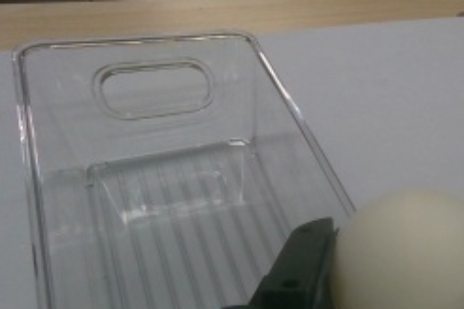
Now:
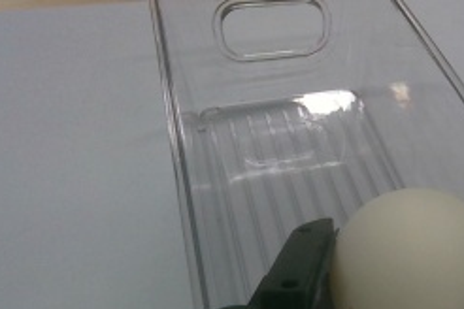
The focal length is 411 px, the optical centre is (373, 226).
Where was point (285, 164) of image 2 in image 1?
[176, 214]
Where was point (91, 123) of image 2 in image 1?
out of view
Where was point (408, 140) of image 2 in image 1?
[297, 184]
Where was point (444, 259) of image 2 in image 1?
moved
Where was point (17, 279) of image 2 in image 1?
out of view
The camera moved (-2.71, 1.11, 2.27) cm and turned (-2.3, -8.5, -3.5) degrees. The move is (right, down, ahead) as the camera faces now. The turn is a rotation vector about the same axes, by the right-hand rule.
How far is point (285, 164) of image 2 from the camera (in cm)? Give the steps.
Same point in image 1: (176, 214)
Lens distortion: small
Corrected for the turn = (176, 214) rotated by (2.3, 8.5, 3.5) degrees = (248, 189)
Shift in x = 248 - 285 = -37 px
Pixels from centre = 248 - 373 = -125 px
Depth = (focal length * move right - pixels from centre * move ahead) / shift = (411 * (-2.71) - (-125) * 2.27) / (-37) = (-1113.81 - (-283.75)) / (-37) = -830.06 / (-37) = 22.4 cm
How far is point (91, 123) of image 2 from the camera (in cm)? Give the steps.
Same point in image 1: out of view, so can't triangulate
Estimated depth ≈ 21.4 cm
